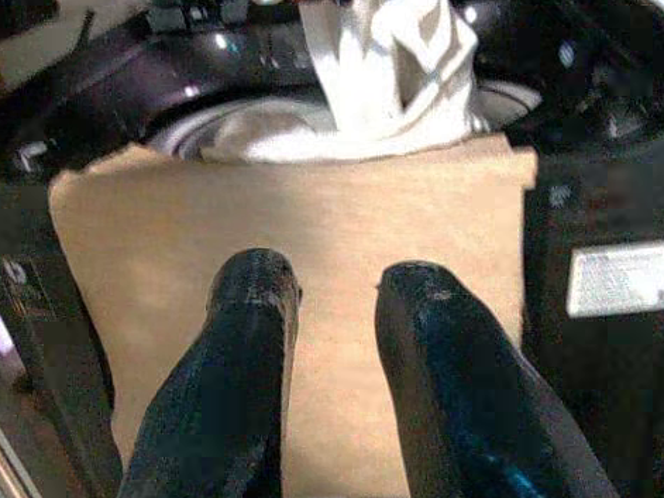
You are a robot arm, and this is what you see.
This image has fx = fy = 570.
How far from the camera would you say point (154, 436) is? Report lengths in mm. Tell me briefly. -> The distance from the camera to point (154, 436) is 60 millimetres.
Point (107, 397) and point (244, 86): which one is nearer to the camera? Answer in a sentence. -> Of point (107, 397) and point (244, 86), the camera is closer to point (107, 397).
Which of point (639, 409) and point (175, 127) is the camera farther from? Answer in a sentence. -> As for point (639, 409) and point (175, 127), the farther away is point (175, 127).
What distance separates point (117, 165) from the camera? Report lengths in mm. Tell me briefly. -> The scene depth at point (117, 165) is 418 millimetres.
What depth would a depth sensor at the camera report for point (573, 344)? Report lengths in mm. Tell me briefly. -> Point (573, 344) is at a depth of 399 millimetres.
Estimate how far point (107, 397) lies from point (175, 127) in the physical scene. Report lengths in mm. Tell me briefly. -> Straight-line distance, point (175, 127) to point (107, 397): 296 millimetres.
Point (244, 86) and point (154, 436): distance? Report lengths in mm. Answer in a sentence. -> Measured point to point, point (244, 86) and point (154, 436) are 629 millimetres apart.
